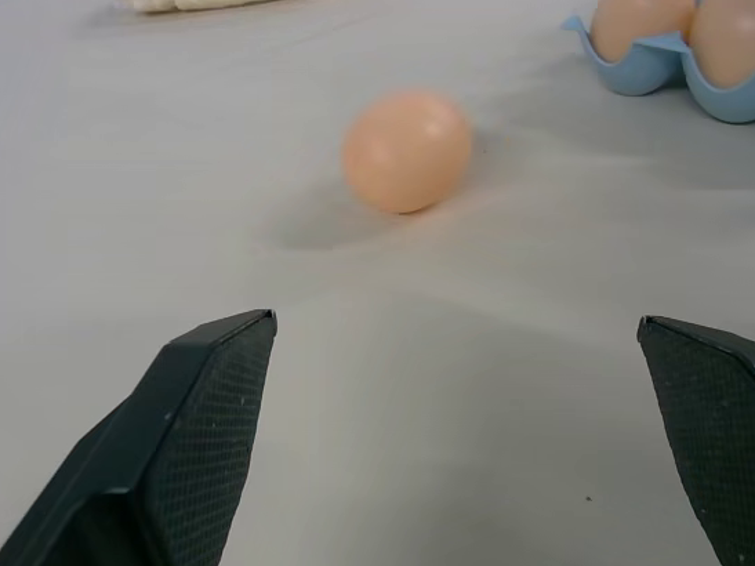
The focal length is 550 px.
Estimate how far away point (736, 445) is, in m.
0.073
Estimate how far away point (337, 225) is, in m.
0.205
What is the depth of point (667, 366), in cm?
9.3
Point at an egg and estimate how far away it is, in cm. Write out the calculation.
Position in the image: (409, 151)
Edge pixels: (342, 151), (471, 151)
Apparent size = 471 − 342 = 129 px
True size ≈ 4.6 cm
Depth = focal length × true size / apparent size = 550 × 4.6 / 129 = 19.6 cm
